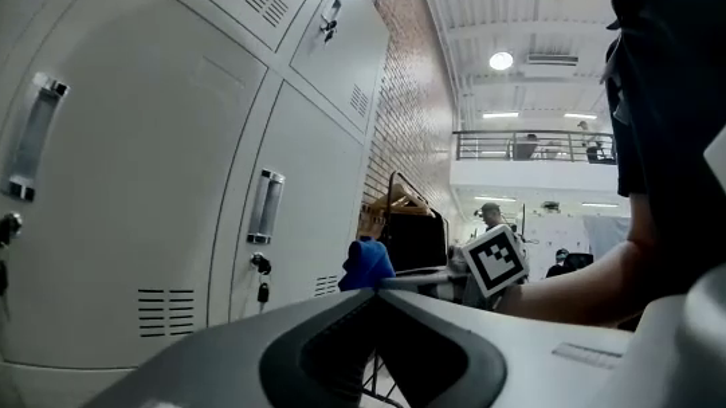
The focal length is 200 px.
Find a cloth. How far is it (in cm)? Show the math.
Pixel: (365, 263)
Edges: (342, 265), (389, 260)
Apparent size = sqrt((389 - 342)^2 + (265 - 260)^2) = 47 px
Real size ≈ 6.6 cm
Depth = focal length * real size / apparent size = 200 * 6.6 / 47 = 28.1 cm
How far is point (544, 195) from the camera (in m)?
4.262
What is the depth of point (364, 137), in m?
0.519
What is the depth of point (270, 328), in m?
0.065
